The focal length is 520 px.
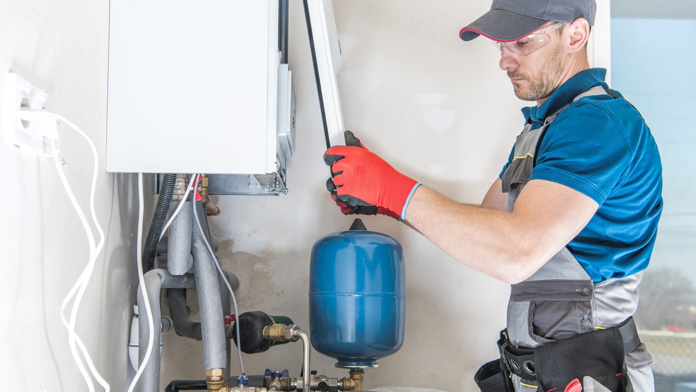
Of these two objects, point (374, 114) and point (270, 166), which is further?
point (374, 114)

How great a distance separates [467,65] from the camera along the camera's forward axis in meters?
1.59

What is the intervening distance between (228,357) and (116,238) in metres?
0.43

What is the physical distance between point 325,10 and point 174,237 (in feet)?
1.98

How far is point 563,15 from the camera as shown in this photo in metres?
1.04

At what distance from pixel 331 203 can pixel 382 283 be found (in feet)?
1.30

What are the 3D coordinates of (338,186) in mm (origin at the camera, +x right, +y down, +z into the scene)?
(-23, -22, 1184)

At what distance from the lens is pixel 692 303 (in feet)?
5.15

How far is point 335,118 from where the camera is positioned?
121 cm

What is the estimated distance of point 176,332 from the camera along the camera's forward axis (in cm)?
137

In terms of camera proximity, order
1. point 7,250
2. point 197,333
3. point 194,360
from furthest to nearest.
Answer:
point 194,360
point 197,333
point 7,250

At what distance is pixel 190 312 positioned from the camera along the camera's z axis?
1451mm

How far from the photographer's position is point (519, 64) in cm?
112

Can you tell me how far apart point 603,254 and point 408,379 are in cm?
75

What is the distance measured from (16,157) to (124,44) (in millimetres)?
424

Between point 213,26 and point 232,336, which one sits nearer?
point 213,26

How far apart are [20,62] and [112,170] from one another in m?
0.34

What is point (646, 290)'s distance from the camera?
1.56 m

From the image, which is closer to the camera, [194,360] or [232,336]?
[232,336]

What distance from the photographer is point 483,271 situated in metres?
0.95

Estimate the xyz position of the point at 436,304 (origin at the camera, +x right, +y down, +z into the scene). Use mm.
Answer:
(263, 322, 1535)

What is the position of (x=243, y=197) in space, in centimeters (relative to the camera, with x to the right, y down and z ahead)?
(-31, 0, 152)

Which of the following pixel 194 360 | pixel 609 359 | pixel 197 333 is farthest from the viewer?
pixel 194 360
